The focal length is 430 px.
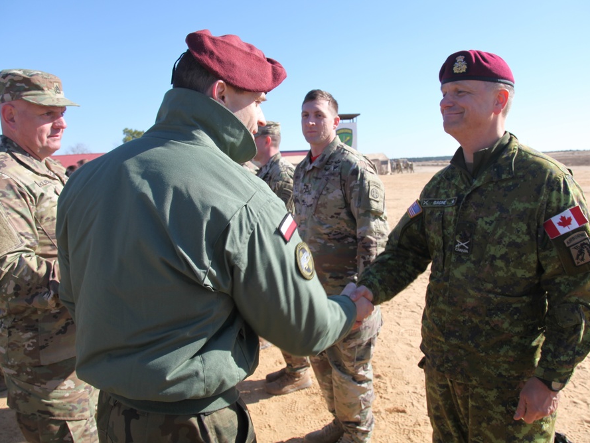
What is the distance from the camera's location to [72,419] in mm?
2728

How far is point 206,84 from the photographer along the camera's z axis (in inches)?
66.9

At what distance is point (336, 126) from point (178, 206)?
2949 mm

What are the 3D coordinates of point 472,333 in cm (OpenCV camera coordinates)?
(93, 59, 221)

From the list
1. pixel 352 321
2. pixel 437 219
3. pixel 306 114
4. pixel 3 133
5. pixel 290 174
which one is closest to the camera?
pixel 352 321

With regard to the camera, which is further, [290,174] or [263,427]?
[290,174]

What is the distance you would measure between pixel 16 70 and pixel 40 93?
0.22 metres

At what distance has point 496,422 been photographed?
7.02ft

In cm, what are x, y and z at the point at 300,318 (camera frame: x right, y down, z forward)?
(2, 35, 156)

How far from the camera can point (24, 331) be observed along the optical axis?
8.87 ft

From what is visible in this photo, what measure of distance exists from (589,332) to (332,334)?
3.87 ft

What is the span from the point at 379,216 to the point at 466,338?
1.42 m

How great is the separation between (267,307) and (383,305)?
5.35 metres

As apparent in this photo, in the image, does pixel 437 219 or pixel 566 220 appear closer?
pixel 566 220

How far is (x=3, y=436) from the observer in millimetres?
4017

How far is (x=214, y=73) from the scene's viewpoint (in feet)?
5.51

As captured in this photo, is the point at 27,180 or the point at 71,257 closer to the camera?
the point at 71,257

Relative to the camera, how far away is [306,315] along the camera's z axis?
5.16ft

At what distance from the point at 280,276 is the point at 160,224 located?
43cm

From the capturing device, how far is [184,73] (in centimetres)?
174

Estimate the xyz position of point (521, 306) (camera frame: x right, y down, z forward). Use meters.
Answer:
(1.12, 0.42, 2.09)

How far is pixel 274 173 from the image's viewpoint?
5.43 meters

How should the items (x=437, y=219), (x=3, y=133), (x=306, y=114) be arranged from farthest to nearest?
(x=306, y=114)
(x=3, y=133)
(x=437, y=219)
